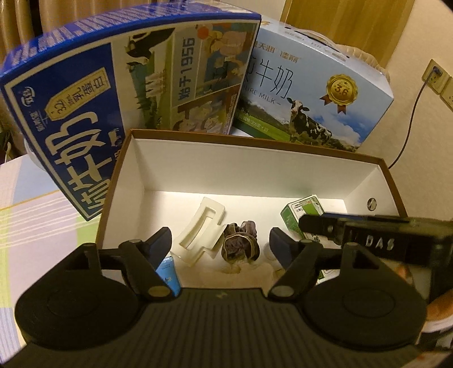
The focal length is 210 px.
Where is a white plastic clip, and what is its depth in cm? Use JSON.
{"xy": [197, 238], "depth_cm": 24.4}
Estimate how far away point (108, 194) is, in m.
0.16
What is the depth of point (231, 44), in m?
0.21
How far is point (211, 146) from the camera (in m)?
0.22
